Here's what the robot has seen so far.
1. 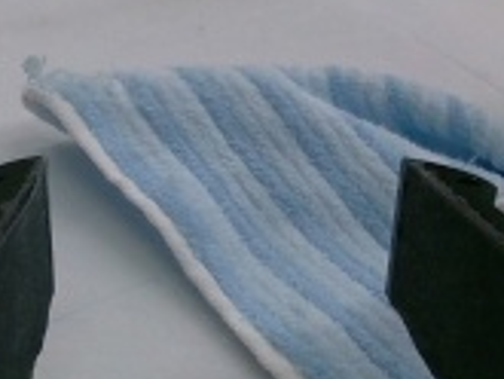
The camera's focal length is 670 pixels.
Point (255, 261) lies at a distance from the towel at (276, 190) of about 2.8 centimetres.
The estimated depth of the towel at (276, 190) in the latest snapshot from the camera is 21.0 centimetres.
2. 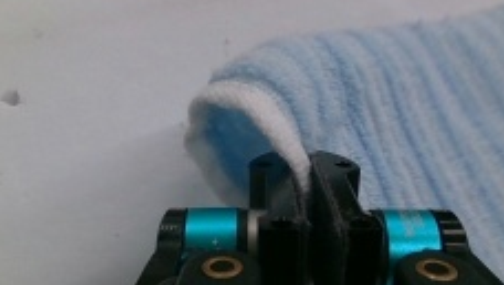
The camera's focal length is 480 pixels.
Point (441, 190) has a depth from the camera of 16.2 centimetres.
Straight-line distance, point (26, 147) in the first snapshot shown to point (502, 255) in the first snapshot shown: 16.7 centimetres.
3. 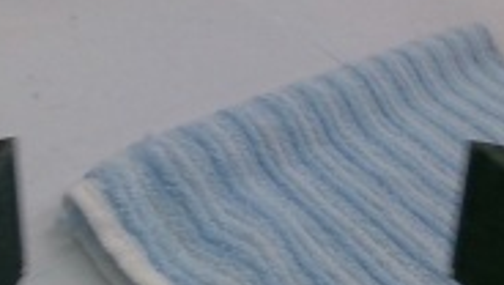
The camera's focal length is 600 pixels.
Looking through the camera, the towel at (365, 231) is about 21.4 centimetres away.
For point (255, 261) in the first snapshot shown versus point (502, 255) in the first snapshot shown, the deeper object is point (255, 261) in the first snapshot shown.
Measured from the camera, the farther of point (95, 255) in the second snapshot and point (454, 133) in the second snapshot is point (454, 133) in the second snapshot.
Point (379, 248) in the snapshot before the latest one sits 7.5 centimetres from the camera.
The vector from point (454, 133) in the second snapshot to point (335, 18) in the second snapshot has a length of 8.5 centimetres.
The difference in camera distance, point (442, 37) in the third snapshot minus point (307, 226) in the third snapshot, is 11.2 centimetres.
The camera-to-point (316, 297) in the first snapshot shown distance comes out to 18.6 centimetres.
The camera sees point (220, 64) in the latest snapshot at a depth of 27.1 centimetres.
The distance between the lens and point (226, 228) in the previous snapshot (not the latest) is 7.9 centimetres.
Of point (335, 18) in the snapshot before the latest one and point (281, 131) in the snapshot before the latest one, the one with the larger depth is point (335, 18) in the snapshot before the latest one.
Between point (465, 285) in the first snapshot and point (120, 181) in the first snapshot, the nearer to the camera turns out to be point (465, 285) in the first snapshot.
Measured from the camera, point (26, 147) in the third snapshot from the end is 21.1 centimetres away.
